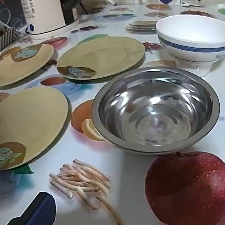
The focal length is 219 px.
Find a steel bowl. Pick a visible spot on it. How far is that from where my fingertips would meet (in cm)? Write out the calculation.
Where the fingertips would meet: at (143, 192), depth ~ 12.9 cm
Steel bowl: at (157, 111), depth ~ 25.5 cm
Ahead = object depth - fingertip depth = 25.5 - 12.9 = 12.6 cm
Right of the fingertips ~ 1.7 cm
Down from the fingertips ~ -6.1 cm
Distance = sqrt(ahead**2 + right**2 + down**2) = sqrt(12.6**2 + 1.7**2 + (-6.1)**2) = 14.1 cm
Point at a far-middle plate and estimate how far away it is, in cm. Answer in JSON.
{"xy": [102, 58], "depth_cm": 35.5}
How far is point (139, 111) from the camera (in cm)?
25.4
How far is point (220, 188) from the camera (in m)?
0.189
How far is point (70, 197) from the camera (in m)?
0.195
